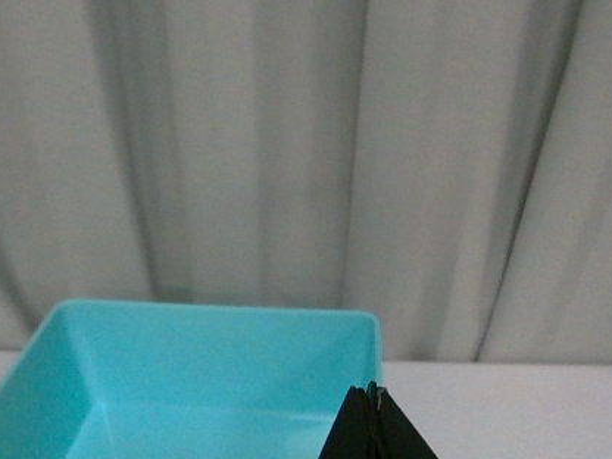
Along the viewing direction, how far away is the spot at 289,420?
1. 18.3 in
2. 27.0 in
1

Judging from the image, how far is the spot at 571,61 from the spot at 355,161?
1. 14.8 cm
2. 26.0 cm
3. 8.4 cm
1

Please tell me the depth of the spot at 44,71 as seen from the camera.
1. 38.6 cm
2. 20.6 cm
1

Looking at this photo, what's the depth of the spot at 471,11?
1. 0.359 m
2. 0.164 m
1

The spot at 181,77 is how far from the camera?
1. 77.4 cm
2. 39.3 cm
2

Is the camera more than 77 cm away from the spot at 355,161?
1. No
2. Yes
1

